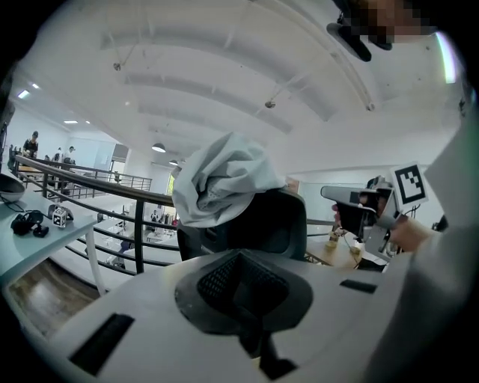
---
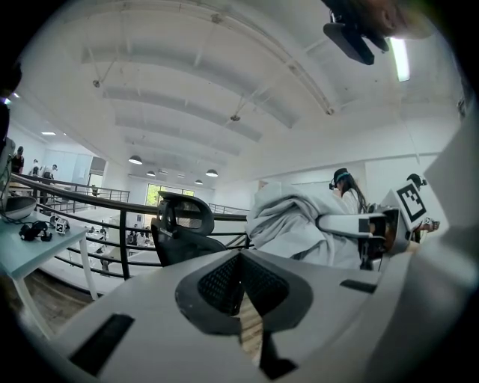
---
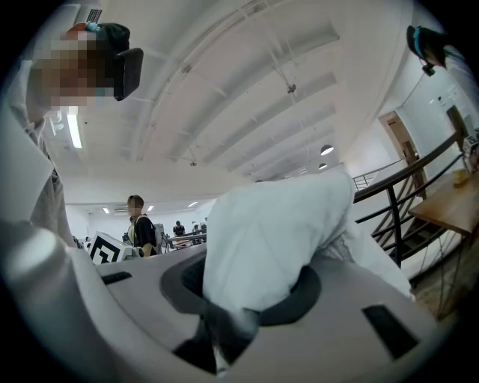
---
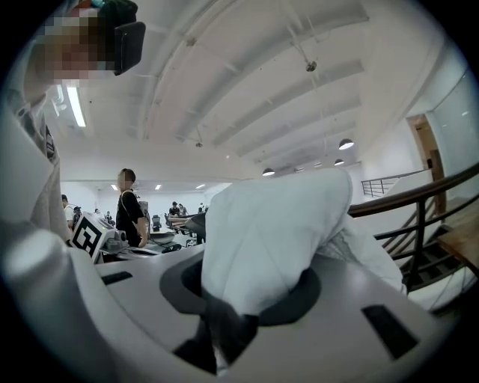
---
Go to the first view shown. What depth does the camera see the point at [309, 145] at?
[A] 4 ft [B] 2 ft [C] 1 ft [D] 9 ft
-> D
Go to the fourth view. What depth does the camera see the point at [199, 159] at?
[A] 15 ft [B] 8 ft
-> A
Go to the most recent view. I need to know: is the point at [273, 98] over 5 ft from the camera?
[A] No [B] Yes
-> B
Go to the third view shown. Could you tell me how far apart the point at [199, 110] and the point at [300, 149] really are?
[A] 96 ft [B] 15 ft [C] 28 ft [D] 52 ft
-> B
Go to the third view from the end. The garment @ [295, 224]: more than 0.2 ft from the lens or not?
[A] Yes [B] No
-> A
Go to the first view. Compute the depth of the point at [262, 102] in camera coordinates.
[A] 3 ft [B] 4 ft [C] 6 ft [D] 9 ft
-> D
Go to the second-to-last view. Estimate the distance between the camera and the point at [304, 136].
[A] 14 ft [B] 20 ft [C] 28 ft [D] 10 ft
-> A
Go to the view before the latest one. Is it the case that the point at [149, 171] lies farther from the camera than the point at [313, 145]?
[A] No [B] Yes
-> A
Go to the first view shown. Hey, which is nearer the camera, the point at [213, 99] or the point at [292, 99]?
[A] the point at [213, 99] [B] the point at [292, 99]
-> B
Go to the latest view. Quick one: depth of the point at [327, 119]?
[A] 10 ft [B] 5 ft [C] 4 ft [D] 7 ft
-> A
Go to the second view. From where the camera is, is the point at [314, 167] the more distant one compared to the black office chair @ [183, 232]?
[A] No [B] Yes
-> B
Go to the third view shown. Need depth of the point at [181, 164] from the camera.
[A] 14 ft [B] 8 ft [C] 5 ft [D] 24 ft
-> A
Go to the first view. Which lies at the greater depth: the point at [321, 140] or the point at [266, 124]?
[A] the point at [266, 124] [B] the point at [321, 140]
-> A
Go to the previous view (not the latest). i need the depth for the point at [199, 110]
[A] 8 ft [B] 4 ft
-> A
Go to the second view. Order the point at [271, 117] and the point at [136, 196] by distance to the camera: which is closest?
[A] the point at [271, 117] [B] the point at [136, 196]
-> A
